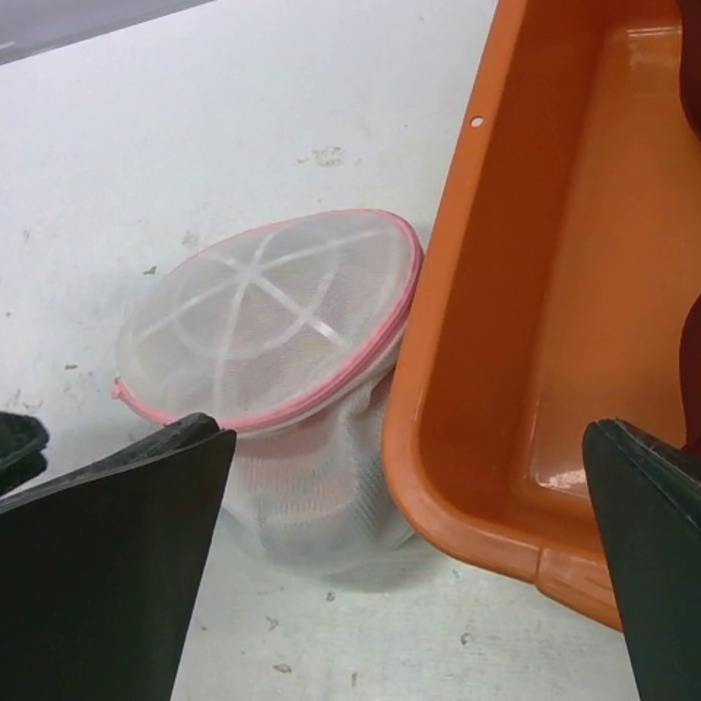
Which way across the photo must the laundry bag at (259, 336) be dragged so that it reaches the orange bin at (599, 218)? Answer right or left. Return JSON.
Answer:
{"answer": "right"}
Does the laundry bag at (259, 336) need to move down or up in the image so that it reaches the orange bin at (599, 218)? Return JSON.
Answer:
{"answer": "up"}
